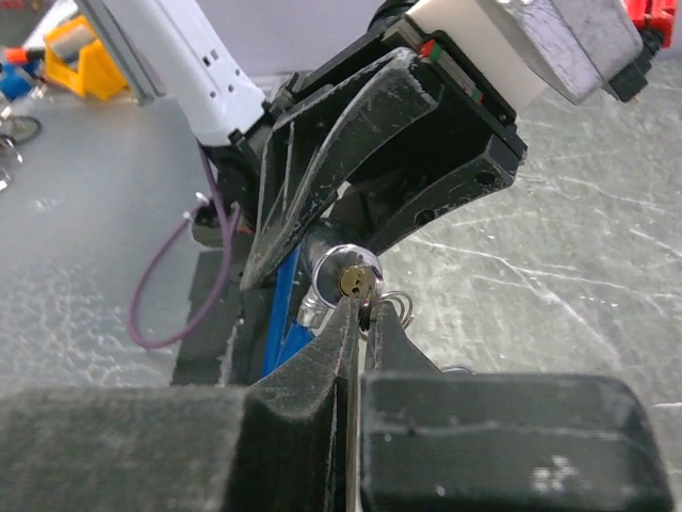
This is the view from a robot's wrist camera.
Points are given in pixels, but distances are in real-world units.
d(pixel <314, 108>, pixel <508, 303>): 0.339 m
Euclidean pixel <361, 169>–pixel <337, 88>: 0.045 m
camera depth of pixel <361, 169>: 0.218 m
pixel <594, 141> vs pixel <314, 108> closest: Pixel <314, 108>
pixel <508, 303> camera depth: 0.460 m
